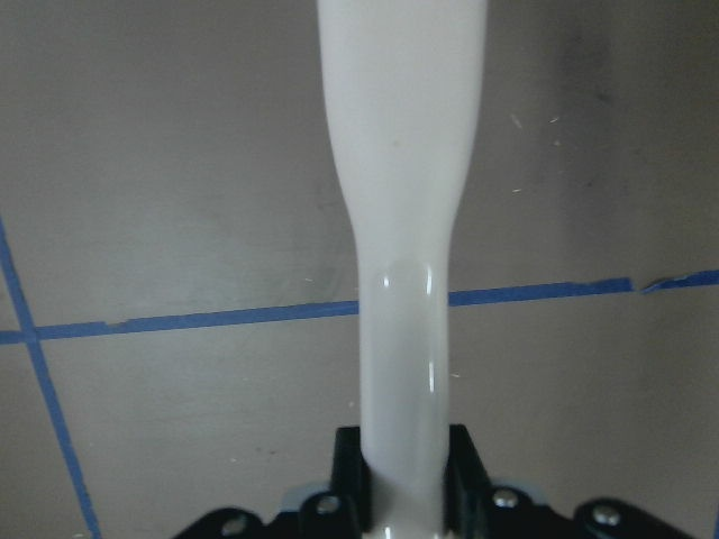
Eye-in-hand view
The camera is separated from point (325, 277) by 33.2 centimetres.
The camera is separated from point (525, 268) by 32.6 centimetres.
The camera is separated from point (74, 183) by 31.6 centimetres.
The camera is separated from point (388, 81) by 11.8 centimetres.
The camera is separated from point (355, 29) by 11.8 centimetres.
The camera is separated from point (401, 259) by 12.7 centimetres.
